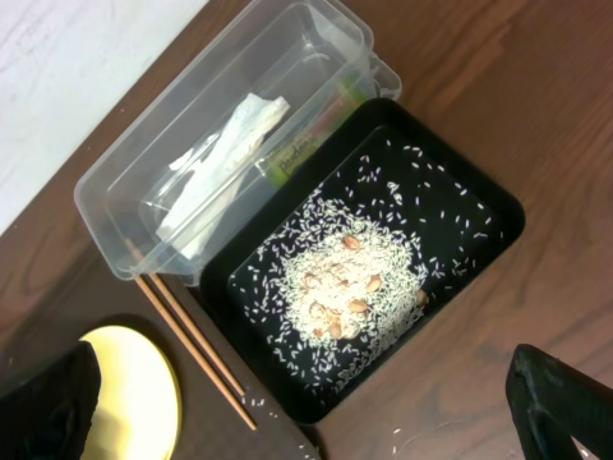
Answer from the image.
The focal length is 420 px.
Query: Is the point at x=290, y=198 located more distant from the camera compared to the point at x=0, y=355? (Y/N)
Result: N
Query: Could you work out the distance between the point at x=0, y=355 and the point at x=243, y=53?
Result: Roughly 51.6 centimeters
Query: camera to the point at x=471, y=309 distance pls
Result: Roughly 37.0 centimeters
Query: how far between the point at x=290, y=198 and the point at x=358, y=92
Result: Roughly 12.6 centimeters
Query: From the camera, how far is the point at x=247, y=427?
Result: Roughly 41.8 centimeters
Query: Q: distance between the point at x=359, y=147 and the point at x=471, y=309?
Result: Roughly 19.2 centimeters
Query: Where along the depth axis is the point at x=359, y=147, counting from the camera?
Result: Roughly 43.3 centimeters
